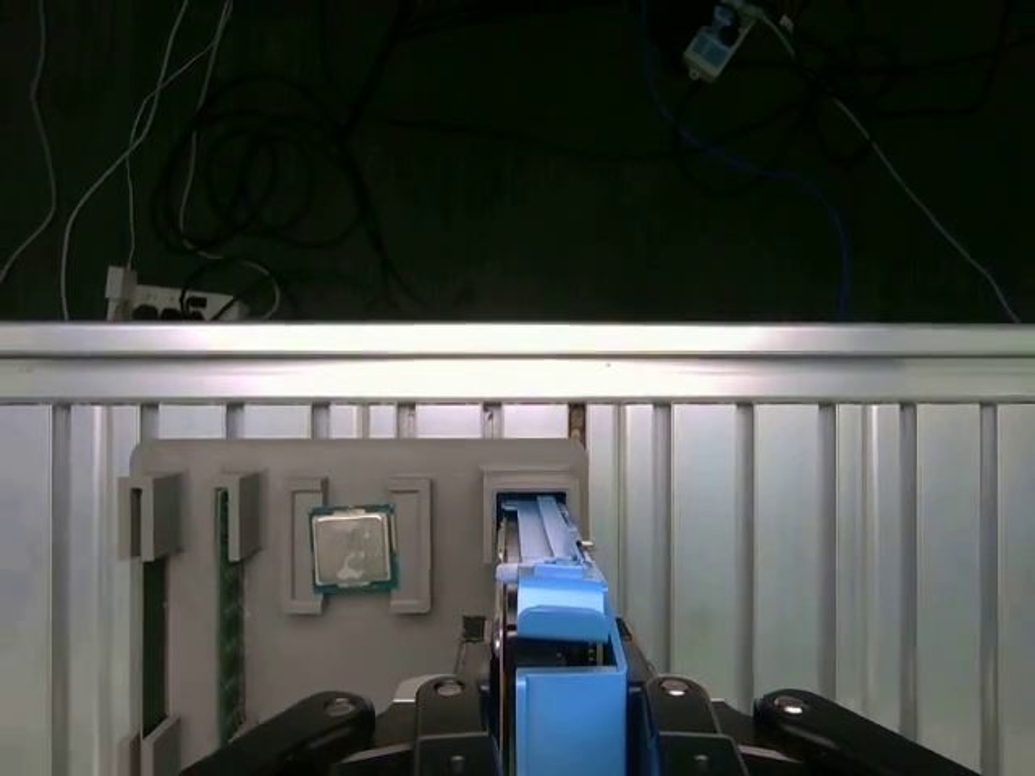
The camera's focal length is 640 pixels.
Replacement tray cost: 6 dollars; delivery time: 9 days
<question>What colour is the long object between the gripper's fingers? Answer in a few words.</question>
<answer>Light blue and black.</answer>
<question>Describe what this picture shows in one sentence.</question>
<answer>A black gripper holds a blue and black part over a grey tray that carries a square processor chip and green circuit boards, on a ridged metal surface with loose cables on the dark floor beyond.</answer>
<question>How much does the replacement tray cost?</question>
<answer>The replacement tray costs 6 dollars.</answer>
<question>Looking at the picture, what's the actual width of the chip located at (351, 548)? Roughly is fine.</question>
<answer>36 millimetres.</answer>
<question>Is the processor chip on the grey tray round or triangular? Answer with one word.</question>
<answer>Square.</answer>
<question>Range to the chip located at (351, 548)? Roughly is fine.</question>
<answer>275 millimetres.</answer>
